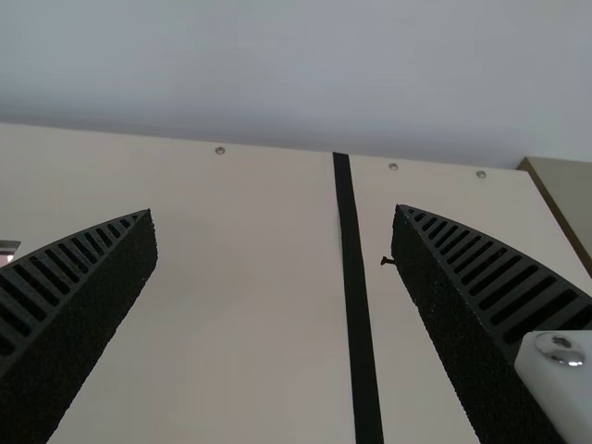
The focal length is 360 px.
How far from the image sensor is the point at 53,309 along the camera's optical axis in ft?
0.243

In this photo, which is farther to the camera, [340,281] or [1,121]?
[1,121]

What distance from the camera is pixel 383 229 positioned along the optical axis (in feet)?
1.528

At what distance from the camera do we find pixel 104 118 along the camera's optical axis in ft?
1.812

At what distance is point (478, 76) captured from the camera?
512 mm

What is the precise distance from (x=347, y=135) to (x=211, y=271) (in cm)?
31.6

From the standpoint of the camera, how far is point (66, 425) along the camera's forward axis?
0.293m

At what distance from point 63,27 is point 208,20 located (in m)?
0.186

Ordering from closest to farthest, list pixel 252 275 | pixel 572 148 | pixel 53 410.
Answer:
pixel 53 410 → pixel 252 275 → pixel 572 148

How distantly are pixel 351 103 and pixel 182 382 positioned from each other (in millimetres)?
429

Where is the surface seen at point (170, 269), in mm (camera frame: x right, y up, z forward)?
(-137, -52, 394)

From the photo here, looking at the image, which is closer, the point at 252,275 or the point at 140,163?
the point at 252,275

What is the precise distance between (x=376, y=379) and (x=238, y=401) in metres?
0.130

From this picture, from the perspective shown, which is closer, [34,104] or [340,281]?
[340,281]

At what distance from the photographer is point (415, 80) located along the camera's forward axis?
1.694 feet

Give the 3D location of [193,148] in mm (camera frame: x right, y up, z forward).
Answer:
(-149, 106, 526)

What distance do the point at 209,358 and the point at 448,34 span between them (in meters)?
0.484

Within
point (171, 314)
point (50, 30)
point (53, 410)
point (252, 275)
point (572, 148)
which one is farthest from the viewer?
point (572, 148)

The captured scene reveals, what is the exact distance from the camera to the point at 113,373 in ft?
1.053

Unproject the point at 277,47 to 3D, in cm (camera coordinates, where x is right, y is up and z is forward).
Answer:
(-2.6, 23.1, 48.0)

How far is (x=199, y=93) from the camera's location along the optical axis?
52.7 cm

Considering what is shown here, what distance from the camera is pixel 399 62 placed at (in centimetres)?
49.7

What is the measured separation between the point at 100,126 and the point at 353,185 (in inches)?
15.74
